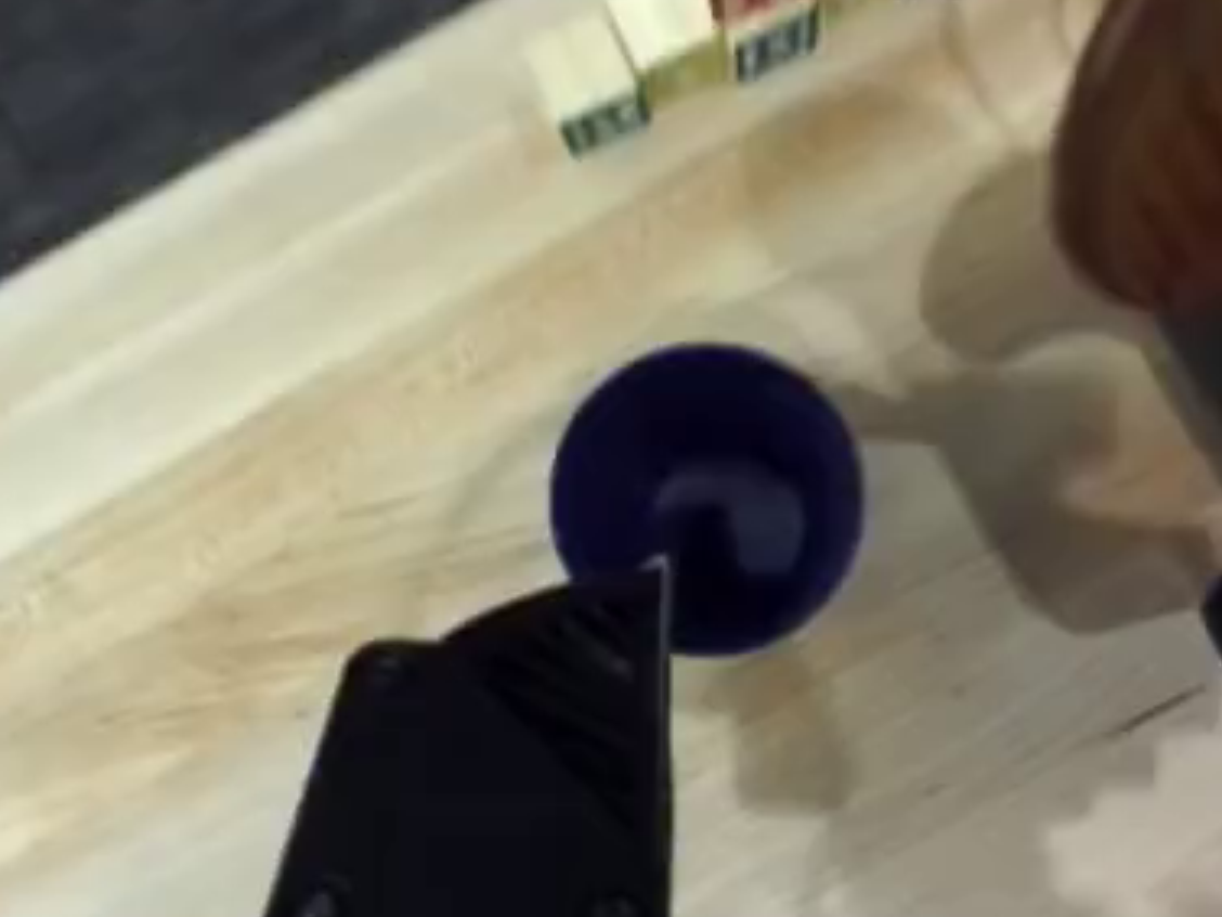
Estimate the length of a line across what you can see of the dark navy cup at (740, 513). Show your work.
Physical size ≈ 7.9 cm
Edges: (581, 402), (840, 583)
Size in pixels = √((840 − 581)² + (583 − 402)²) = 316 px
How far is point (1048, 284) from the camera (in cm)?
38.0
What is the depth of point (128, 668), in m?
0.40
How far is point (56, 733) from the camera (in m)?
0.40
